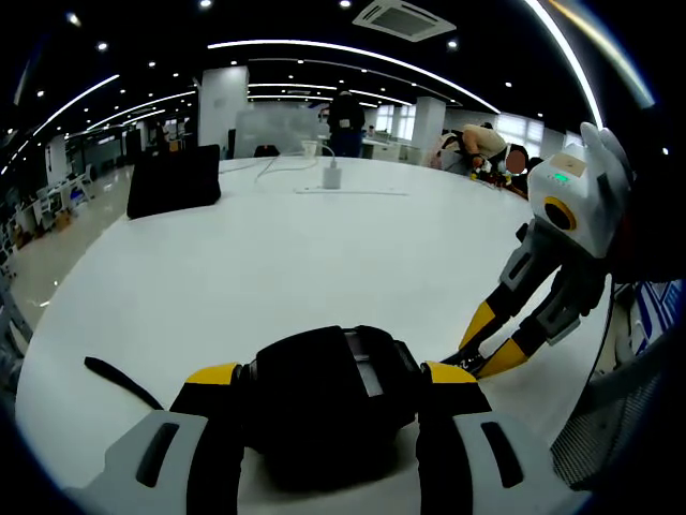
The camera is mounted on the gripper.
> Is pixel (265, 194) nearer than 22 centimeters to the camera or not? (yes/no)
No
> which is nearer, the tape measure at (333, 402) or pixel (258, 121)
The tape measure at (333, 402) is in front.
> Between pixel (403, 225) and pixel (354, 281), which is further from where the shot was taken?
pixel (403, 225)
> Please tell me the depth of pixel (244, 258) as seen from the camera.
About 27 centimeters.
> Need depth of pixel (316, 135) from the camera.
About 111 centimeters from the camera.
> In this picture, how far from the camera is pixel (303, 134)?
Looks like 109 centimeters.
